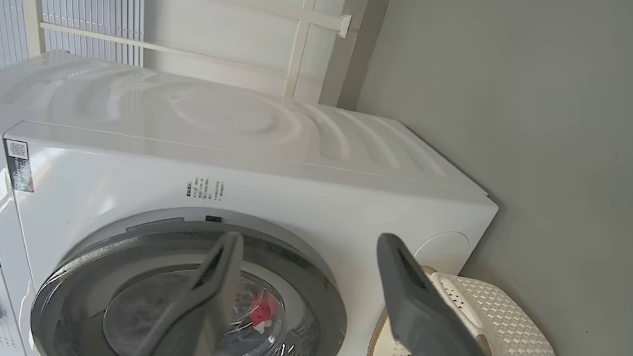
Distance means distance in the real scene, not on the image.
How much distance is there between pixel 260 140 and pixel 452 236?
1.156ft

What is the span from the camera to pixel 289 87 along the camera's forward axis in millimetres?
1340

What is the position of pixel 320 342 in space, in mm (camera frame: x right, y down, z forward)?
(7, 292, 577)

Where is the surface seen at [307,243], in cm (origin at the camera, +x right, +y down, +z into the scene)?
(-1.5, 10.0, 50.8)

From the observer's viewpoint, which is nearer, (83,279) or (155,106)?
(83,279)

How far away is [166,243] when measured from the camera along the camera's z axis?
0.414 meters

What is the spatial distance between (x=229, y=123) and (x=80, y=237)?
28.5 cm

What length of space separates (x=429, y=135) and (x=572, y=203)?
39.1cm

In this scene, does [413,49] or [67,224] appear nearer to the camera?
[67,224]

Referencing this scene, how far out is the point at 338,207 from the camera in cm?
49.6

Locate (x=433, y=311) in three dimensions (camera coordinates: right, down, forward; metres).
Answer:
(0.026, 0.030, 0.075)

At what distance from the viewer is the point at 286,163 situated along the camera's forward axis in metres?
0.497

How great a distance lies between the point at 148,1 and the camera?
49.84 inches

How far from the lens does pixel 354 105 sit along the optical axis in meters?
1.301

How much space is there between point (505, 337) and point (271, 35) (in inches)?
51.04

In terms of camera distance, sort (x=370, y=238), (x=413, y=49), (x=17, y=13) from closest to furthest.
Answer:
(x=370, y=238)
(x=413, y=49)
(x=17, y=13)

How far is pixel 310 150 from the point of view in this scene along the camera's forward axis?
57.3 cm

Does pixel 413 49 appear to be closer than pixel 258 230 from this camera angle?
No

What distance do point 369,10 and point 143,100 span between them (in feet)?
2.787

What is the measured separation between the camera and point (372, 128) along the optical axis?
81.4cm

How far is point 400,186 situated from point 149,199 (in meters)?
0.360

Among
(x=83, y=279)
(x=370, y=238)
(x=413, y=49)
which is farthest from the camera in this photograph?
(x=413, y=49)

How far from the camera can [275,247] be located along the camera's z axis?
0.447 m
